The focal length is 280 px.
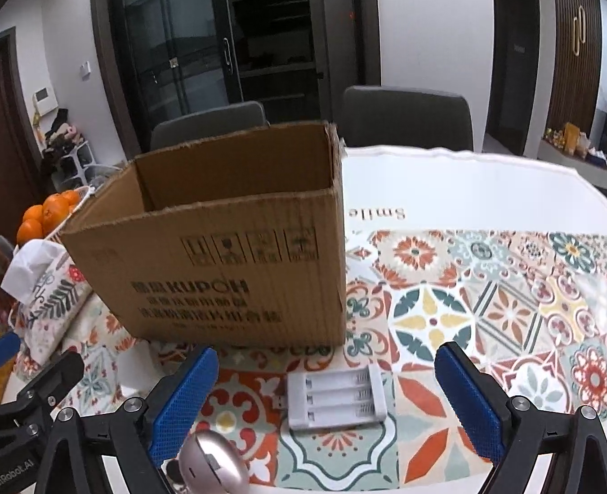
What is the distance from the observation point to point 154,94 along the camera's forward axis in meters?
1.336

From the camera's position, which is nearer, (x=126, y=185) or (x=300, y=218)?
(x=300, y=218)

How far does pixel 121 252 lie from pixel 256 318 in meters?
0.114

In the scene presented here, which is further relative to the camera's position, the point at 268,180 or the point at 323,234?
the point at 268,180

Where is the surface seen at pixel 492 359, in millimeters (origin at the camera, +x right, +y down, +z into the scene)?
(170, 100, 193)

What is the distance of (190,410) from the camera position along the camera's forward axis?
0.080 metres

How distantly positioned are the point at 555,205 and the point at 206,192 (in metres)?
0.583

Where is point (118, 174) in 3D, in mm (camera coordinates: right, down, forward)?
(-203, -81, 246)

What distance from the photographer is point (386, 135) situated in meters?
0.687

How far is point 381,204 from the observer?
15.56 inches

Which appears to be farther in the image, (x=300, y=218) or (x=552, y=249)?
(x=552, y=249)

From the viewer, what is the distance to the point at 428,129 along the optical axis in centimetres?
65.2

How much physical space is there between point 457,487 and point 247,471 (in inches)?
6.15

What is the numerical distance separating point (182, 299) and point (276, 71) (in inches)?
129.45

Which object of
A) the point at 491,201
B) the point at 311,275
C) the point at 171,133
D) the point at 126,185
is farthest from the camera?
the point at 171,133

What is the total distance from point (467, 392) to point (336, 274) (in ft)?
0.343

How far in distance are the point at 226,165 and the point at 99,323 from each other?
0.267 meters

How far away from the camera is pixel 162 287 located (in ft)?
0.618

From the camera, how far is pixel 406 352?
21.8 cm

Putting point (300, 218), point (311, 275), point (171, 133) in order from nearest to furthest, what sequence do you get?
1. point (300, 218)
2. point (311, 275)
3. point (171, 133)

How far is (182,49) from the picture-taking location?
115.2 centimetres

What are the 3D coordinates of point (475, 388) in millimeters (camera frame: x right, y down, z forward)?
(56, 46, 69)

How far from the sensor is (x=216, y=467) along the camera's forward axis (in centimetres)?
13.8
